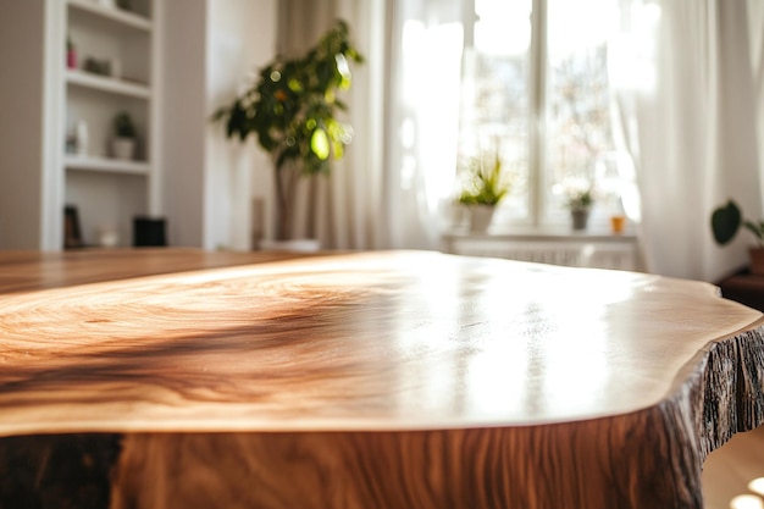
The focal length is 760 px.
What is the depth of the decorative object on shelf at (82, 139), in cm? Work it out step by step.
Edge pixels: (81, 119), (82, 155)
Real span: about 18.2 cm
Apparent span = sqrt((82 - 81)^2 + (155 - 119)^2) = 36 px
Depth = focal length * real span / apparent span = 760 * 18.2 / 36 = 384.2 cm
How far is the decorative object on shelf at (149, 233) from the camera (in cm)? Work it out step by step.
Edge pixels: (133, 231), (166, 231)
Real span: about 17.0 cm
Apparent span = 166 - 133 = 33 px
Depth = focal length * real span / apparent span = 760 * 17.0 / 33 = 391.5 cm
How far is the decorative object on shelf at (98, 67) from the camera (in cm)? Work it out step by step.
Edge pixels: (83, 62), (111, 69)
Real span: about 15.3 cm
Apparent span = sqrt((111 - 83)^2 + (69 - 62)^2) = 29 px
Depth = focal length * real span / apparent span = 760 * 15.3 / 29 = 401.0 cm
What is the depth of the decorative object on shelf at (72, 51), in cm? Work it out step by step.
Edge pixels: (70, 37), (70, 68)
Real span: about 15.7 cm
Apparent span = 68 - 37 = 31 px
Depth = focal length * real span / apparent span = 760 * 15.7 / 31 = 384.9 cm
